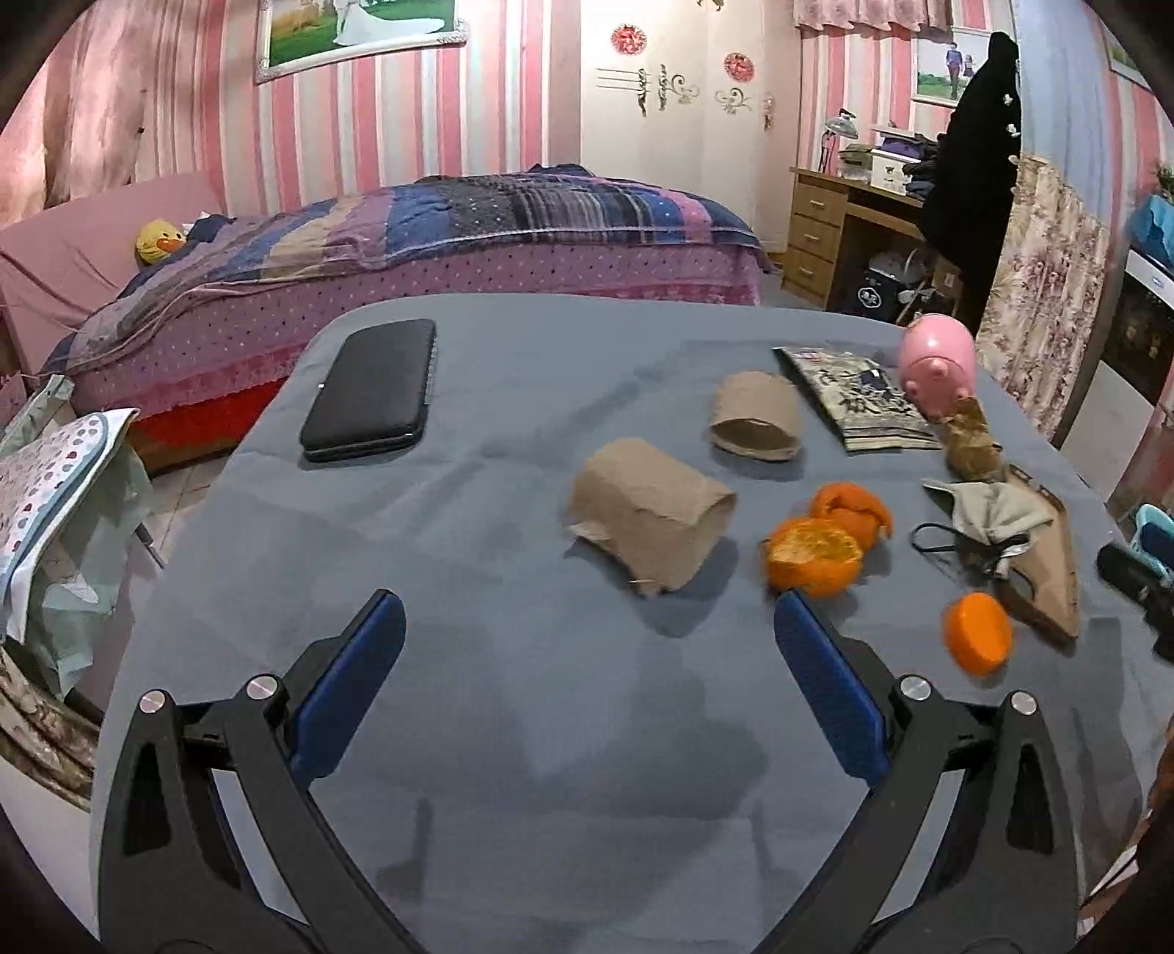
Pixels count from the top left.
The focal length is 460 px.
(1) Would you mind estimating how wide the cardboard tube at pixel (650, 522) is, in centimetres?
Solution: My estimate is 6.5 cm.
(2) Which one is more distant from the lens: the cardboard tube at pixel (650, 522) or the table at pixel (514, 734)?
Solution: I'd go with the cardboard tube.
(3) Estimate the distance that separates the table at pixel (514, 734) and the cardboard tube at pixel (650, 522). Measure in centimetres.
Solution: Best guess: 9.2 cm.
